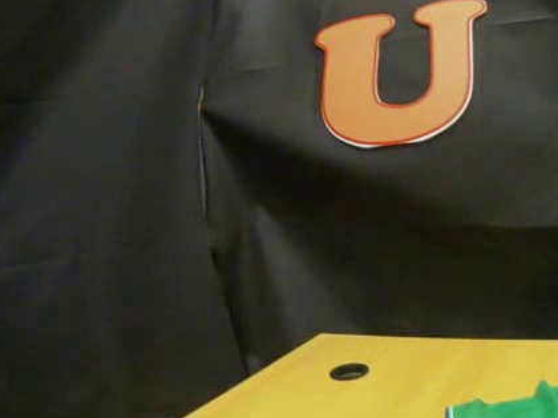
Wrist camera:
> Can you tell me which is farther away, the spot at (421,263) or the spot at (343,308)?
[A] the spot at (421,263)
[B] the spot at (343,308)
B
> So how far is the spot at (421,263) from the spot at (334,305)?
[A] 4.4 cm
[B] 20.5 cm
[C] 12.3 cm
[D] 7.3 cm
B
> From the camera, how far is the spot at (520,268)?
[A] 51.8 cm
[B] 74.8 cm
A
> How far does the spot at (334,305) lie from the point of view of this shot?
[A] 75.6 cm
[B] 39.8 cm
[C] 20.9 cm
[D] 143.7 cm
A
> distance the spot at (497,327) and the spot at (343,308)
[A] 46.9 cm
[B] 17.2 cm
[C] 10.4 cm
[D] 28.4 cm
D
